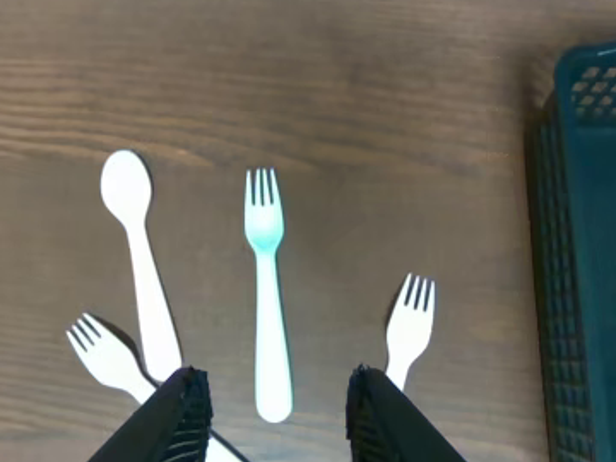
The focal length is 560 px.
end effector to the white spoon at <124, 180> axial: 28.3 cm
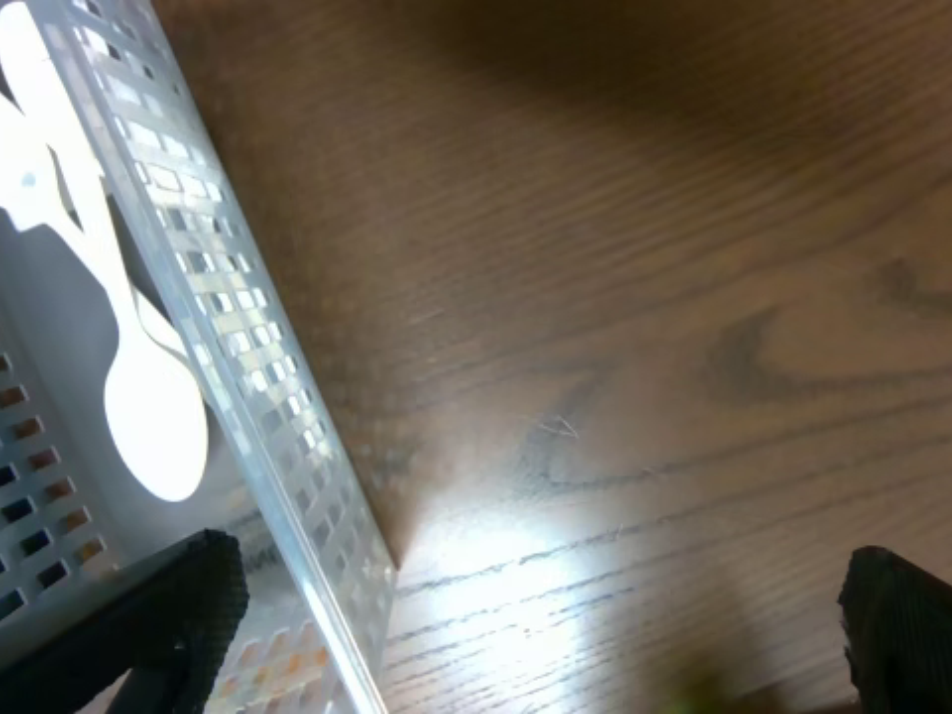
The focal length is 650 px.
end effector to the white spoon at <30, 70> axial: 17.5 cm
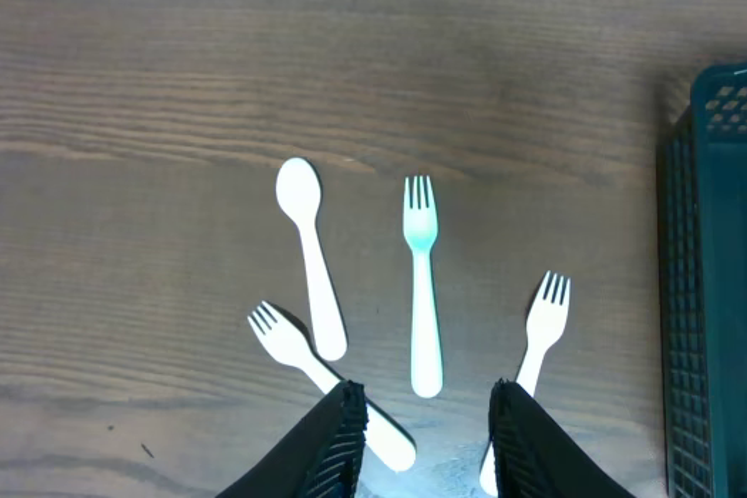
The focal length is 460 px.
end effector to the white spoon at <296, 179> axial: 27.7 cm
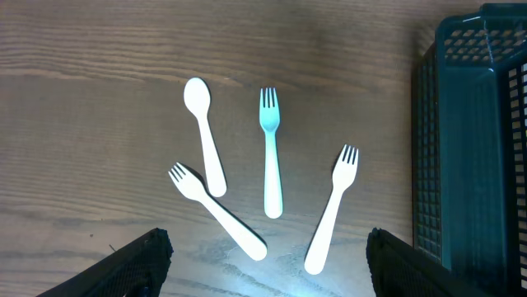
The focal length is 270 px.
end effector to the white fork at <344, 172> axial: 20.8 cm
